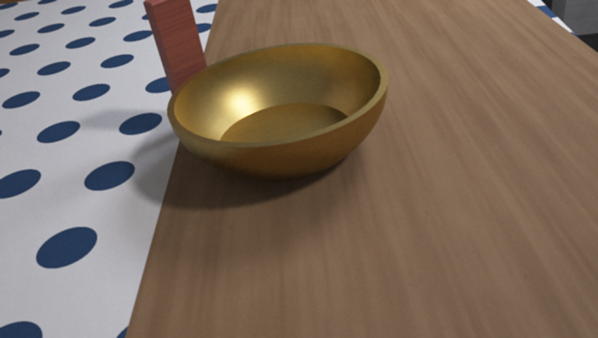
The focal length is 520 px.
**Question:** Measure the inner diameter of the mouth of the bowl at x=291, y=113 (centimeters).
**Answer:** Approximately 10.6 centimetres.

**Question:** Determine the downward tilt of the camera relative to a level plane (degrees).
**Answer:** Approximately 34 degrees.

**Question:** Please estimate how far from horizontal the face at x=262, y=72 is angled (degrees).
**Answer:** Approximately 67 degrees.

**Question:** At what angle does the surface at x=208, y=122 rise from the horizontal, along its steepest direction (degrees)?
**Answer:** Approximately 52 degrees.

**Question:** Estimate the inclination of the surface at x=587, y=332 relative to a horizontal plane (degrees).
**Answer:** Approximately 0 degrees.

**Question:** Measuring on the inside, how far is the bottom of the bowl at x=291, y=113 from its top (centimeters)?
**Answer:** Approximately 3.0 centimetres.

